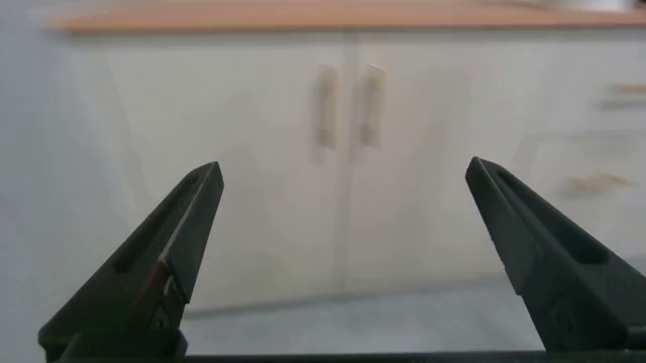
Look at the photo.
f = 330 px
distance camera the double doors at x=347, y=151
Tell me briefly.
Depth: 61.2 centimeters.
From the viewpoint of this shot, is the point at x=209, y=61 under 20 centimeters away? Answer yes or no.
No
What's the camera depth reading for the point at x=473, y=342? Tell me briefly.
Its depth is about 89.1 centimeters.
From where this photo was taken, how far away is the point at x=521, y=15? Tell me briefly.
54.4 centimeters from the camera.
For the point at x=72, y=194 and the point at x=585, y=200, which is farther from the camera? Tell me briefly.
The point at x=585, y=200 is further away.
